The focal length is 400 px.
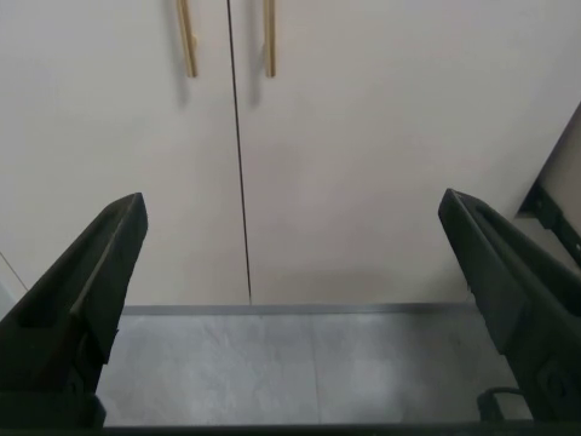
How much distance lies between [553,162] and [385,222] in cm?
24.3

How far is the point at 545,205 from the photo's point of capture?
59.1 cm

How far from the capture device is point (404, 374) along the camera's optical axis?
792mm

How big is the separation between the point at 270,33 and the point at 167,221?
32.0 cm

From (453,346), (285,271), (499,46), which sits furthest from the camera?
(453,346)

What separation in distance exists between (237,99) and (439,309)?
2.203 ft

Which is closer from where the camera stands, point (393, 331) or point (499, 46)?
point (499, 46)

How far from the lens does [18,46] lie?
15.74 inches

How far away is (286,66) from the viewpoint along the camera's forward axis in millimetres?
439

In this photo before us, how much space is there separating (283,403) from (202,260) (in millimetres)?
319

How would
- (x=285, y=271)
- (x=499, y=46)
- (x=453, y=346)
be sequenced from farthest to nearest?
1. (x=453, y=346)
2. (x=285, y=271)
3. (x=499, y=46)

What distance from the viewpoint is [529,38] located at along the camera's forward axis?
1.445 feet

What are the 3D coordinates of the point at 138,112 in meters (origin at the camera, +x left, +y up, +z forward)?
(0.181, 0.126, 0.462)

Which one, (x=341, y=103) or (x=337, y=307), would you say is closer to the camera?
(x=341, y=103)

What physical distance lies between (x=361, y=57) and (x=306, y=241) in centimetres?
29.8

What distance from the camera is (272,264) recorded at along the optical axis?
2.217 ft

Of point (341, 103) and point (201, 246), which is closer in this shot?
point (341, 103)

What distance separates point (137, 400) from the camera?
721 mm

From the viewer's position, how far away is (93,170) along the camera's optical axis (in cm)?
51.5

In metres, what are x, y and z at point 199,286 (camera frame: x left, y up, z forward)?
(0.167, -0.123, 0.707)

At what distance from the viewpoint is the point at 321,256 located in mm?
668

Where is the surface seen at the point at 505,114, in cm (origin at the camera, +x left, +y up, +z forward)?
(-26.3, 12.8, 50.5)

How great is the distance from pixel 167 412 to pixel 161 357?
112 millimetres
